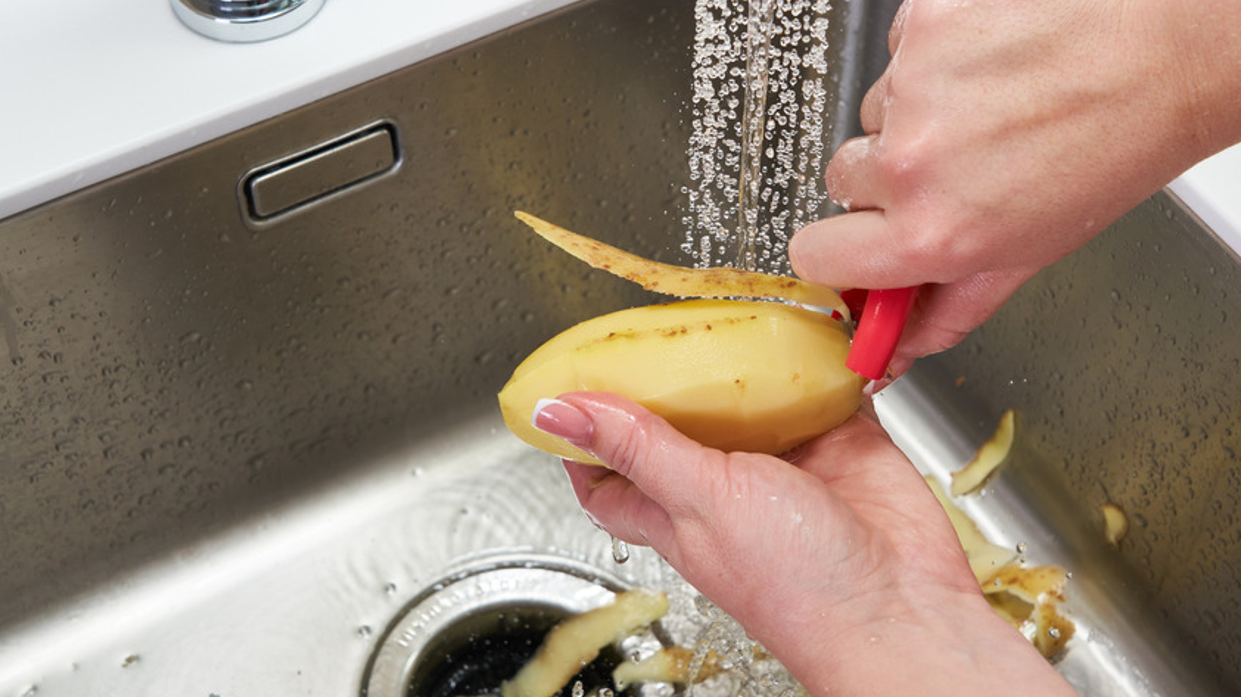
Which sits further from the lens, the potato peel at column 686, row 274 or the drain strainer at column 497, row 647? the drain strainer
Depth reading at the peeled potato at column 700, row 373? 63.7 centimeters
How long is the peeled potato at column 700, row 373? 10.9 centimeters
